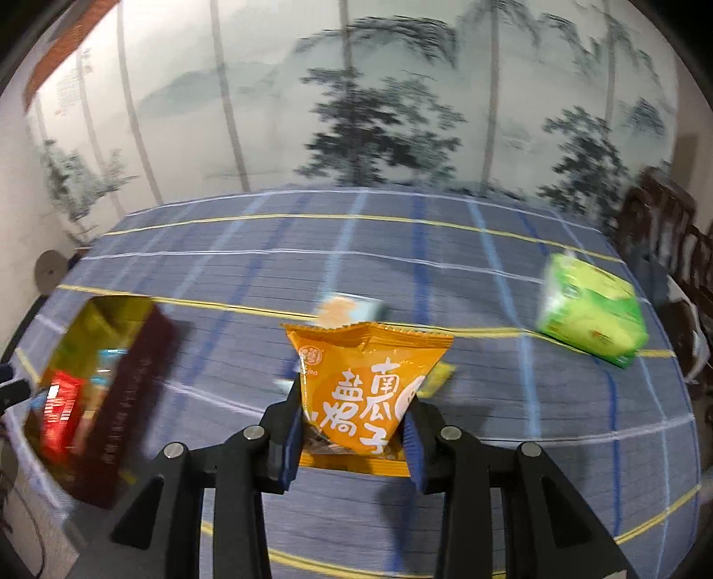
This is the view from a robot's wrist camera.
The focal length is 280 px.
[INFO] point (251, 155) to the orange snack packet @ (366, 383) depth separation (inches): 33
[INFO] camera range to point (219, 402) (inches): 8
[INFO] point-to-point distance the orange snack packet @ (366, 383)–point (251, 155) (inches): 45
